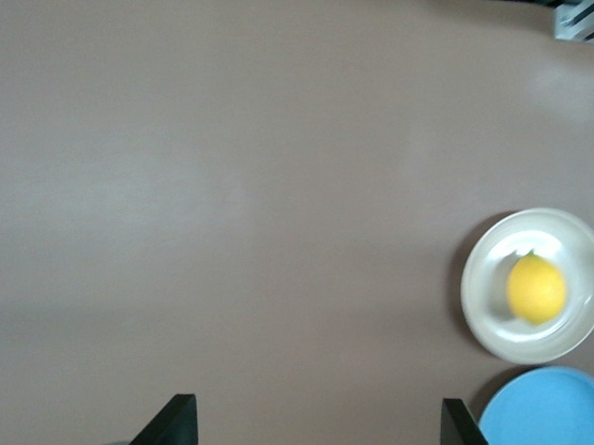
[request] If a report wrongly lists one of the plate at <550, 232> or the lemon as the smaller, which one does it list?
[reply] The plate
[request] One statement says the lemon is right of the image centre; another says it is left. Which should be rejected, the first or the second?
[reply] The second
[request] Should someone behind the camera, looking the same way, grab the plate at <550, 232> with their right or left hand to avoid reaching across their body?
[reply] Right
